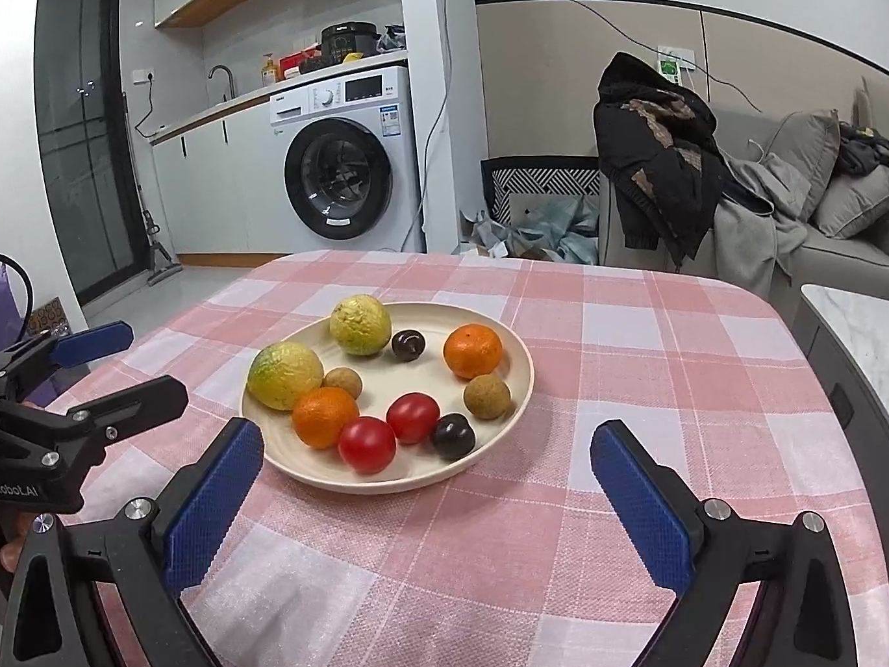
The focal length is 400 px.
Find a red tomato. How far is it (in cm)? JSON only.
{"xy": [413, 414], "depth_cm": 21.7}
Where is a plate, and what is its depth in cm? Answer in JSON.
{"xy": [388, 379], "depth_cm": 28.9}
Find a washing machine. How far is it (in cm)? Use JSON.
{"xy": [345, 136], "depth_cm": 132.0}
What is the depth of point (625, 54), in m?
0.860
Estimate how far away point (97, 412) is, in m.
0.107
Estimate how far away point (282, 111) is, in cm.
136.0
